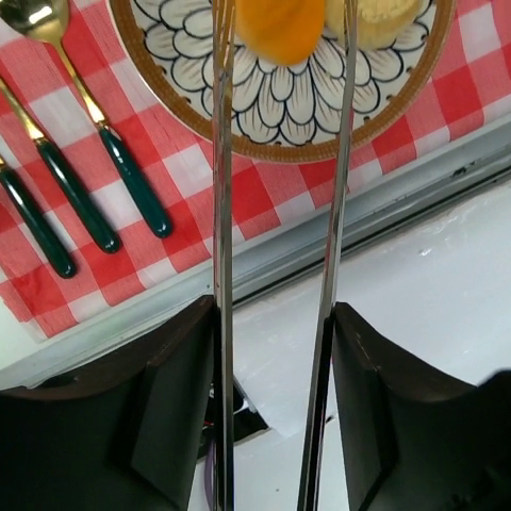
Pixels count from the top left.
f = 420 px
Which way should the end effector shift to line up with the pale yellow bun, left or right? right
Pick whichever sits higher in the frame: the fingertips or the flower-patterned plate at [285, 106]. the flower-patterned plate at [285, 106]
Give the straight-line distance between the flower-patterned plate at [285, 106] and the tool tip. 6.9 inches
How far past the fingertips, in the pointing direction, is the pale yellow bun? 7.2 inches
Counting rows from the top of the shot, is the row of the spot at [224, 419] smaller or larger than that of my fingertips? larger
